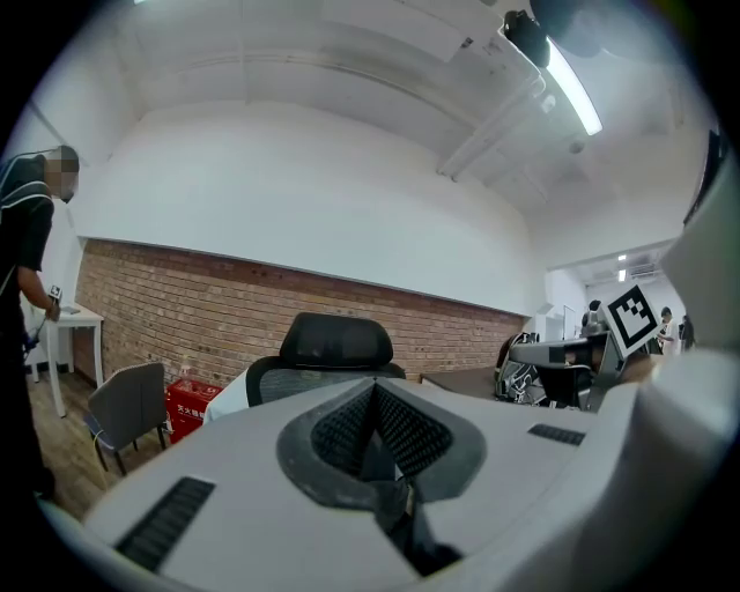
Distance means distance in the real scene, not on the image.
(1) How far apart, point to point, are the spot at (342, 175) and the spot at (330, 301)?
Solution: The actual distance between the spot at (342, 175) and the spot at (330, 301) is close to 94.5 centimeters.
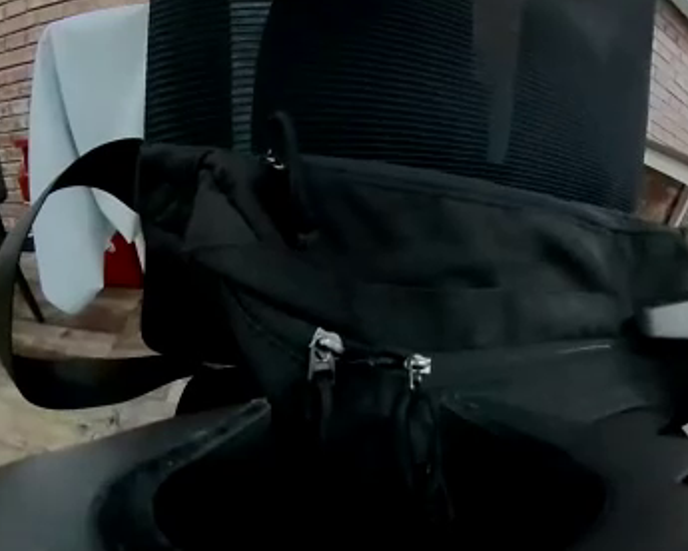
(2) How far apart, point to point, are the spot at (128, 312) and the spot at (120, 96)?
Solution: The actual distance between the spot at (128, 312) and the spot at (120, 96) is close to 77.1 centimeters.
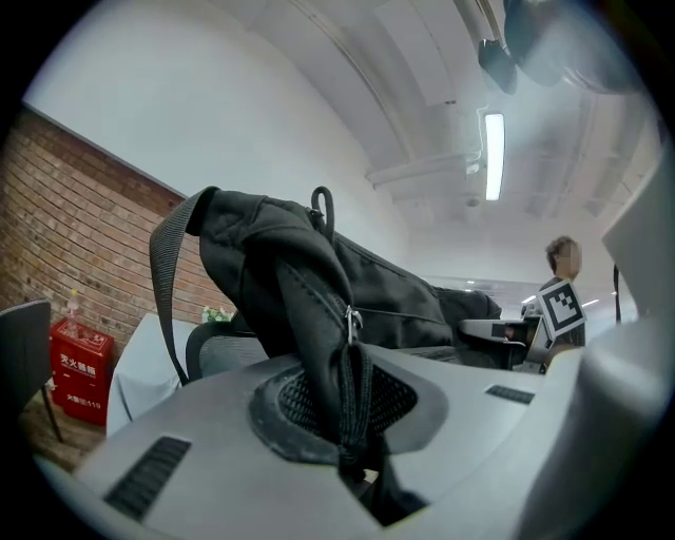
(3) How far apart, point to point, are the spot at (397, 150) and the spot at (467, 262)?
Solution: The actual distance between the spot at (397, 150) and the spot at (467, 262) is close to 212.6 centimeters.
